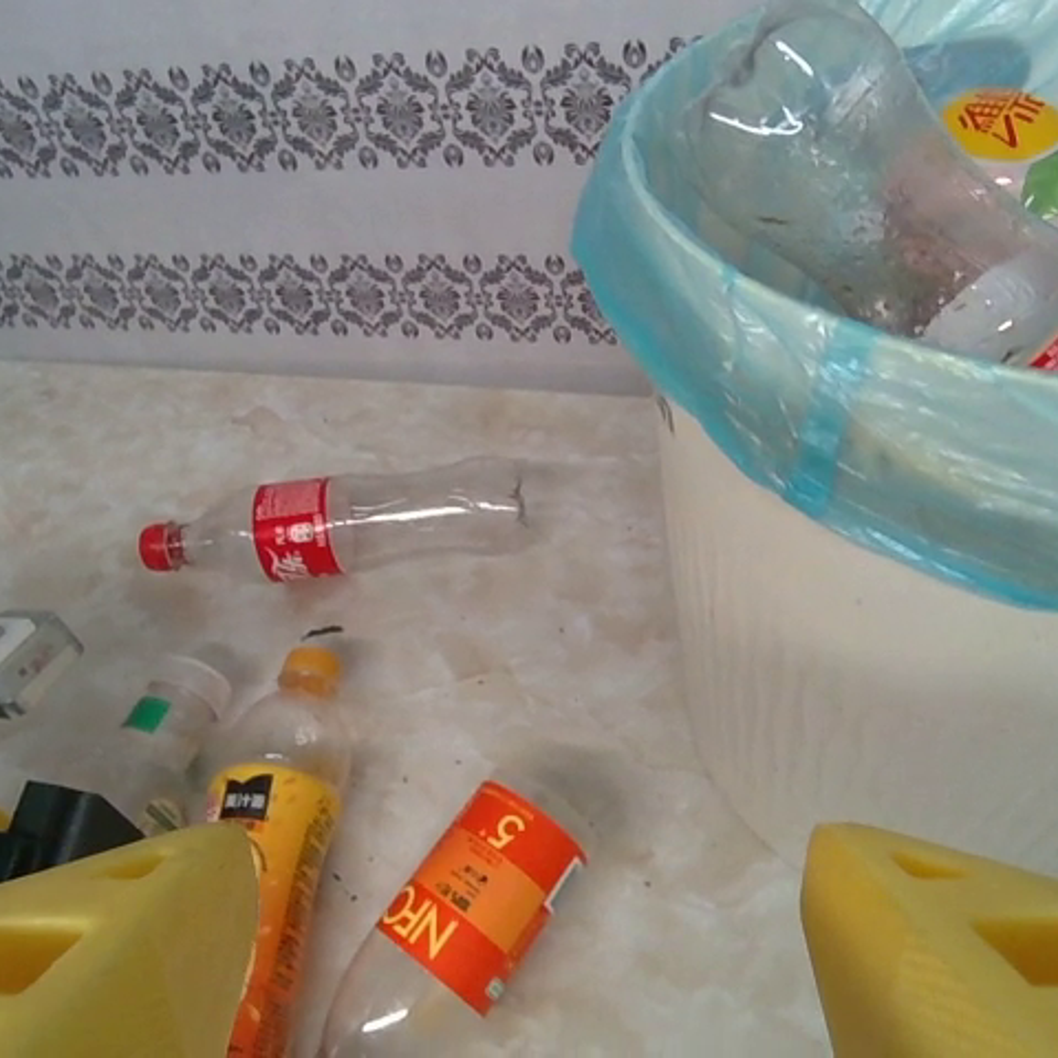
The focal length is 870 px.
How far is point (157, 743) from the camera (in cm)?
43.5
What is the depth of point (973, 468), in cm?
17.2
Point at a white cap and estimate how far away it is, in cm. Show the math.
Location: (179, 671)
Opposite edges: (160, 659), (227, 701)
Size in pixels = √((227 - 160)² + (701 - 659)²) = 79 px
True size ≈ 4.3 cm
Depth = focal length · true size / size in pixels = 870 · 4.3 / 79 = 47.4 cm
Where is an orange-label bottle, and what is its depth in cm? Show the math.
Location: (472, 909)
Opposite edges: (429, 971), (548, 815)
Size in pixels = √((548 - 429)² + (971 - 815)²) = 196 px
True size ≈ 7.5 cm
Depth = focal length · true size / size in pixels = 870 · 7.5 / 196 = 33.3 cm
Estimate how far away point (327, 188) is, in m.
0.59
